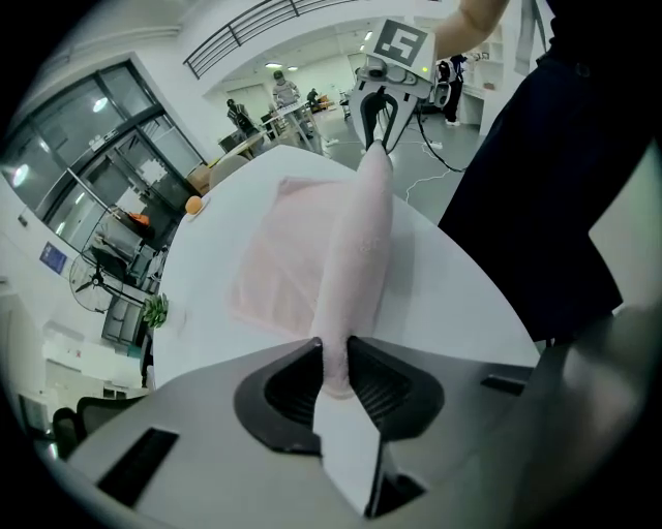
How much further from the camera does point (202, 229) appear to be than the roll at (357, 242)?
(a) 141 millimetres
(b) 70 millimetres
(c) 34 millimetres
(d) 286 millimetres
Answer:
d
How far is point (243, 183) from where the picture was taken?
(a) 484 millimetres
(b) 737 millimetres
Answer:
a
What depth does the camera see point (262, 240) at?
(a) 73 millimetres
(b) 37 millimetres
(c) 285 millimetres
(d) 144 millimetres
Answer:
c
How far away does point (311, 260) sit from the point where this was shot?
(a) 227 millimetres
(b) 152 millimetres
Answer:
a
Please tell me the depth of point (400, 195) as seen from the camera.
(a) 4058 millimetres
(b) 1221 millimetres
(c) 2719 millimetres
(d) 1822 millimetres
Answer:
b
